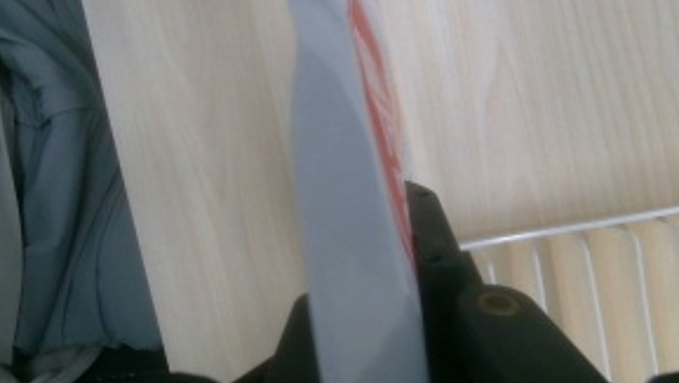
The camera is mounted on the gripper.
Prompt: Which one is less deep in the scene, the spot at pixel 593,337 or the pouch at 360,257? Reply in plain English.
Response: From the camera's viewpoint, the closer of the spot at pixel 593,337 and the pouch at 360,257 is the pouch at 360,257.

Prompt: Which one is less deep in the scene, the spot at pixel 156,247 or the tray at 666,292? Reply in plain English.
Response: From the camera's viewpoint, the closer of the spot at pixel 156,247 and the tray at 666,292 is the tray at 666,292.

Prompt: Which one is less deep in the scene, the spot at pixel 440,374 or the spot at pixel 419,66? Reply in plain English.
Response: From the camera's viewpoint, the closer of the spot at pixel 440,374 and the spot at pixel 419,66 is the spot at pixel 440,374.

